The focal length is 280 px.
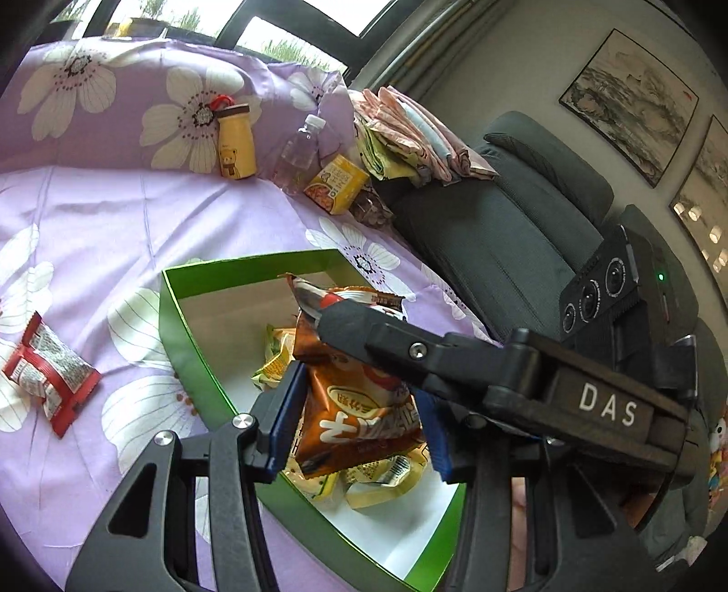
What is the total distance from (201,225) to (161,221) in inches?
2.14

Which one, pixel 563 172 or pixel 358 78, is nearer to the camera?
pixel 563 172

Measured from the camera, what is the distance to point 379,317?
0.09 metres

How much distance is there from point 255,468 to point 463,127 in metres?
1.40

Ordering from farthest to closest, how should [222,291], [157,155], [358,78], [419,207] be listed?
[358,78], [419,207], [157,155], [222,291]

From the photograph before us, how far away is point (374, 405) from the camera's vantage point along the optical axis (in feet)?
0.35

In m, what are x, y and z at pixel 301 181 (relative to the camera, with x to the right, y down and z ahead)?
(-0.132, -0.244, 0.537)

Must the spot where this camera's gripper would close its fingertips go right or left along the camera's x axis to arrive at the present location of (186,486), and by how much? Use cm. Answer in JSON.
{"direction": "left", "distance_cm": 5.3}

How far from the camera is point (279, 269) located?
26.4cm

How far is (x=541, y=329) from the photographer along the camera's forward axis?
0.62m

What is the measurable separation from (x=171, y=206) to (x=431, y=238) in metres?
0.64

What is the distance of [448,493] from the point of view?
23.5 centimetres

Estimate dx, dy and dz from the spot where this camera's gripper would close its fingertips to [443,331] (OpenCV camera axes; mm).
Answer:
(149, 27, 381)

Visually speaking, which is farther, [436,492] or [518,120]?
[518,120]

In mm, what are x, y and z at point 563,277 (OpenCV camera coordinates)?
(574, -61, 658)

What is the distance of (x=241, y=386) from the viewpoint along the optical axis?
20.9cm

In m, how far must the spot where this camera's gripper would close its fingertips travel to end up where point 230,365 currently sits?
0.14

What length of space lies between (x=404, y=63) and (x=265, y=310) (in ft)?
4.17

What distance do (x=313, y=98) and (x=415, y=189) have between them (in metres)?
0.43

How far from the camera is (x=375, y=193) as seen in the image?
2.225 feet

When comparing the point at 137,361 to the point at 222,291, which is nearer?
the point at 137,361

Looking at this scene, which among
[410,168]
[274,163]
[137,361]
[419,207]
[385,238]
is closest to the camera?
[137,361]

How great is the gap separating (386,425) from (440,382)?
4.8 centimetres

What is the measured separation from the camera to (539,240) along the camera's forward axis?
70.8 centimetres

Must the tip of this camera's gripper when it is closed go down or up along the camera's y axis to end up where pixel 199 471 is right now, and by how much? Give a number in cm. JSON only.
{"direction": "down", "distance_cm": 1.8}

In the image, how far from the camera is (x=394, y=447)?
114mm

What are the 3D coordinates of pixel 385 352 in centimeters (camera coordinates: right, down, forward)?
(0.6, 1.6, 8.5)
